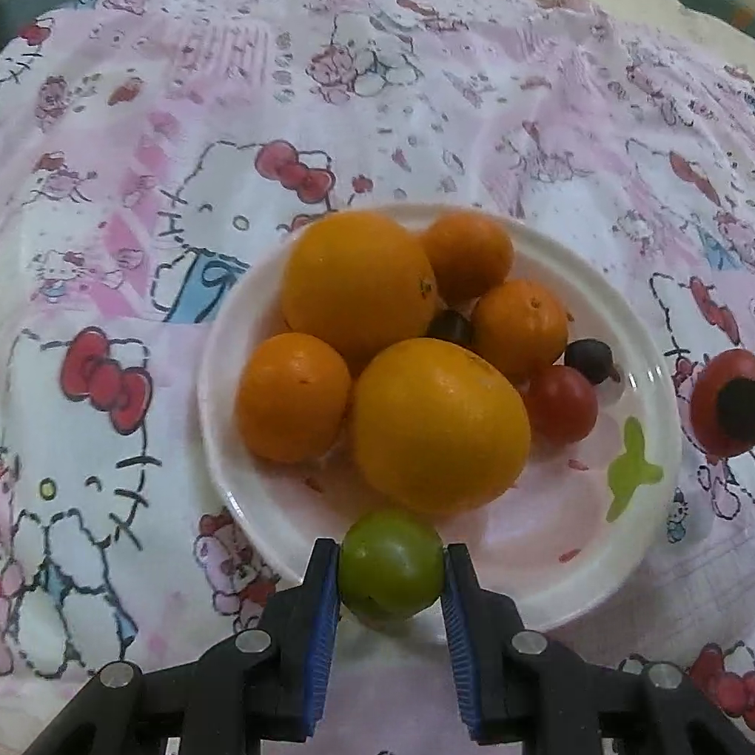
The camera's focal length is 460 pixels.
Suppose the green fruit seen at column 390, row 563 leans over sideways onto the small red tomato seen at column 563, row 403. Which side of the green fruit seen at column 390, row 563 should be propped, left or right, camera's view?
[A] right
[B] left

[A]

If one sentence says the pink cartoon-cat cloth seen at column 91, row 409 is not left of centre and another says the pink cartoon-cat cloth seen at column 91, row 409 is not right of centre, which sentence is correct, the first or the second?
[A] the second
[B] the first

[A]

Suppose the lens is sharp at the distance of the small red tomato seen at column 563, row 403. Is the green fruit seen at column 390, row 563 blurry from being behind the focus or in front of the focus?
[A] in front of the focus
[B] behind the focus

[A]

